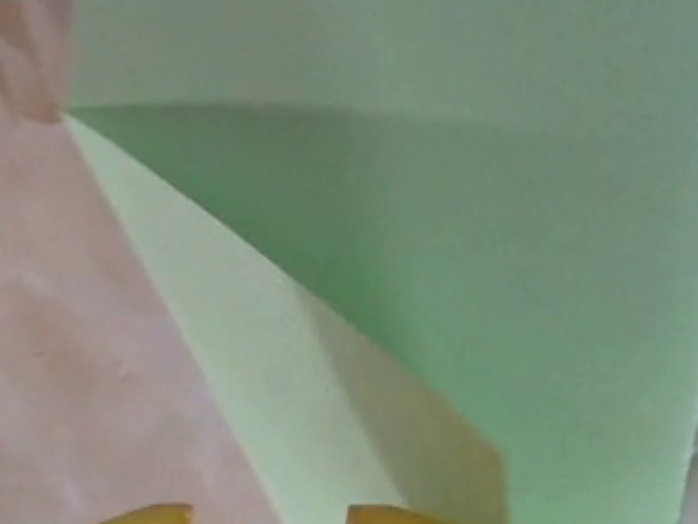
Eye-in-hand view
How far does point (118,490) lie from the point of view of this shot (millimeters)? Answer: 161 millimeters
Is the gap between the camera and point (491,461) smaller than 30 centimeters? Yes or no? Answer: Yes
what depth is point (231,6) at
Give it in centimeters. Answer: 13.3 centimeters
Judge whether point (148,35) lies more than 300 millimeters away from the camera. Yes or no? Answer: No
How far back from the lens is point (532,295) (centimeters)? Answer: 11.9 centimeters
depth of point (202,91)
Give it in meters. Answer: 0.138 meters
